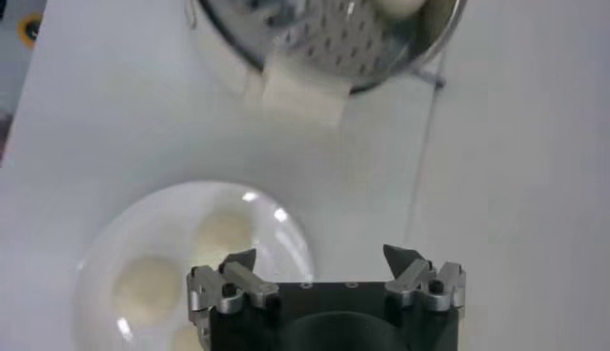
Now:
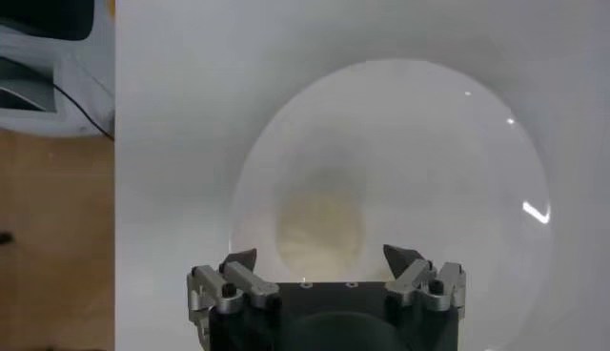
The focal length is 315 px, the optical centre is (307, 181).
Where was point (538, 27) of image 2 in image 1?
[328, 172]
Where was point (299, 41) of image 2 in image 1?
[162, 154]
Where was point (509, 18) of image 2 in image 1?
[310, 163]
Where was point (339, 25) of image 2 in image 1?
[194, 148]
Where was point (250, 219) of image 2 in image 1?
[95, 275]
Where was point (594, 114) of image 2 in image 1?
[355, 231]
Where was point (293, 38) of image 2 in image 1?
[158, 151]
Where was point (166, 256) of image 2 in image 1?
[14, 295]
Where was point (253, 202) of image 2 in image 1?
[100, 262]
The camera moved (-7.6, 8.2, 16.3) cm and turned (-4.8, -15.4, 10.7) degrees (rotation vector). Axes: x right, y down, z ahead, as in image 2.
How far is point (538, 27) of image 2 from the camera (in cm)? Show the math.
Match in image 1: (328, 172)
Lens distortion: small
Without the rotation = (328, 172) rotated by (4.8, 15.4, -10.7) degrees = (412, 132)
Shift in x = 412 - 538 = -126 px
Pixels from centre = 412 - 307 = 105 px
Depth = (focal length × move right - pixels from centre × move ahead) / shift = (315 × (-7.6) - 105 × 16.3) / (-126) = (-2394 - 1711.5) / (-126) = -4105.5 / (-126) = 32.6 cm
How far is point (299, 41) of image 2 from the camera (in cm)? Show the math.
Match in image 1: (162, 154)
Lens distortion: small
Without the rotation = (162, 154) rotated by (4.8, 15.4, -10.7) degrees = (250, 148)
Shift in y = 148 - 41 = 107 px
Pixels from centre = 148 - 181 = -33 px
Depth = (focal length × move down - pixels from centre × move ahead) / shift = (315 × 8.2 - (-33) × 16.3) / 107 = (2583 - (-537.9)) / 107 = 3120.9 / 107 = 29.2 cm
